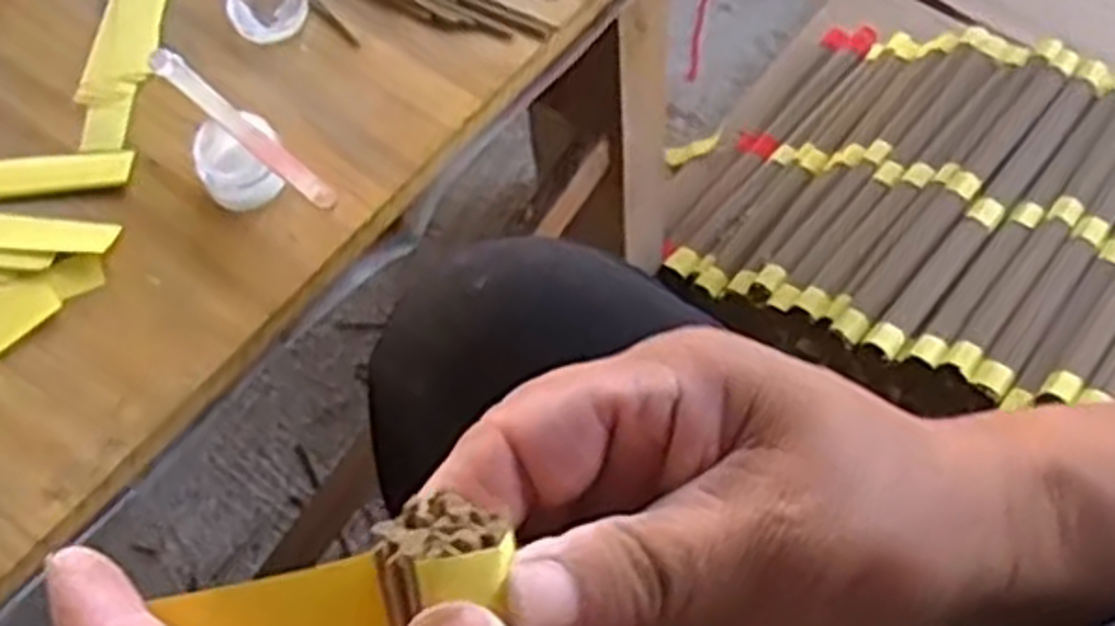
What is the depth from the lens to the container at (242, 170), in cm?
47.8
